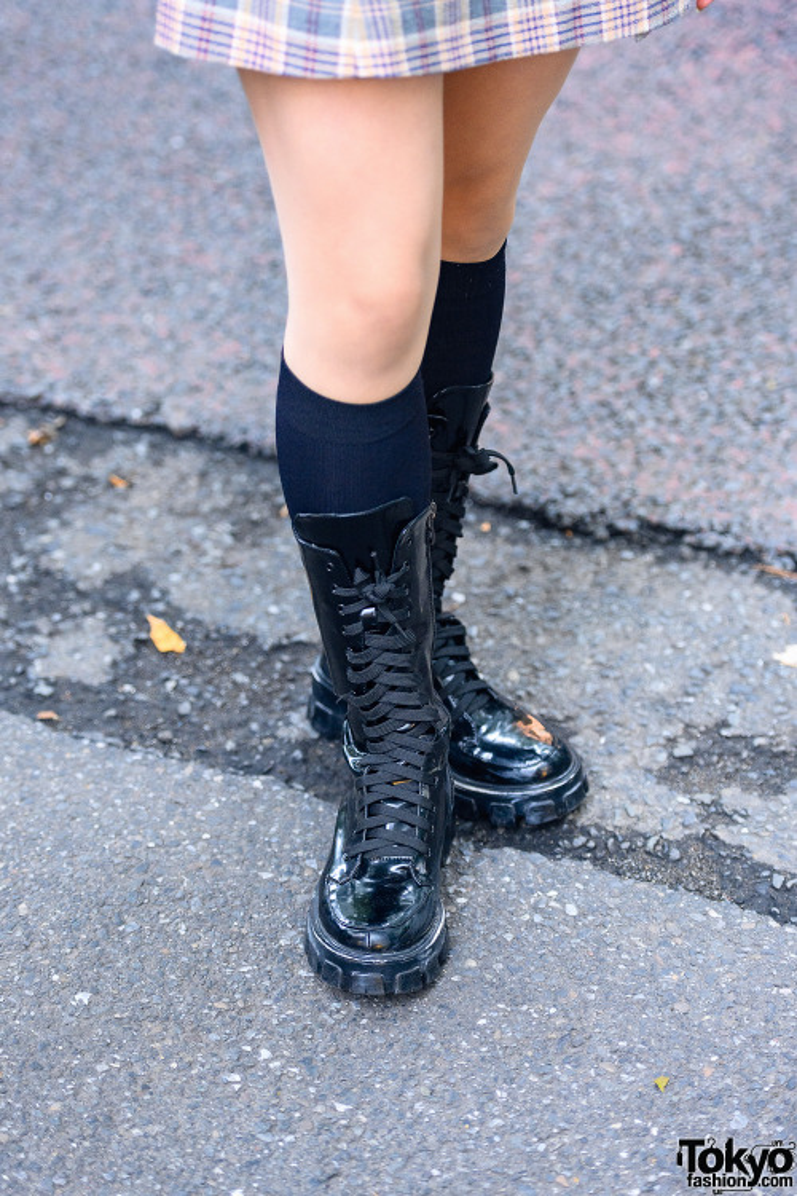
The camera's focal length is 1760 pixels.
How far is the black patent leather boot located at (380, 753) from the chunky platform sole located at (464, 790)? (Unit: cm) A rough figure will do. That's roughly 12 cm.
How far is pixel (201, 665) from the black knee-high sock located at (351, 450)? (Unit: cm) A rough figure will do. That's roughly 43 cm.
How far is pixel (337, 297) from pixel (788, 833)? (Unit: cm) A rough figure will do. That's roughly 56 cm.
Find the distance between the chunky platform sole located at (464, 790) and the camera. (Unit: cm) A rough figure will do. It's 136 cm away.
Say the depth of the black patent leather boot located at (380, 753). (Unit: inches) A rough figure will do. 50 in, roughly.
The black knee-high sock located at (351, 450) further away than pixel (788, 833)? no
